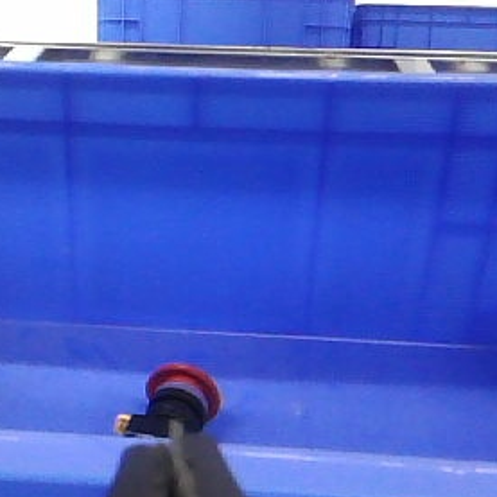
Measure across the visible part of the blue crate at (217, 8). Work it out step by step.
Real size ≈ 42.1 cm
Opposite edges: (98, 5), (351, 11)
Size in pixels = √((351 - 98)² + (11 - 5)²) = 253 px
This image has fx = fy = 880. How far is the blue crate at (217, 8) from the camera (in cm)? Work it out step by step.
Distance from the camera = focal length · real size / size in pixels = 880 · 42.1 / 253 = 146.4 cm
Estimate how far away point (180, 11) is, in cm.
148.5
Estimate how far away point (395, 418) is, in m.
0.46
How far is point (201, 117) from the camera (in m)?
0.47
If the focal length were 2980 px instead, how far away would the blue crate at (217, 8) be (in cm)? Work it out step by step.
Distance from the camera = focal length · real size / size in pixels = 2980 · 42.1 / 253 = 495.9 cm
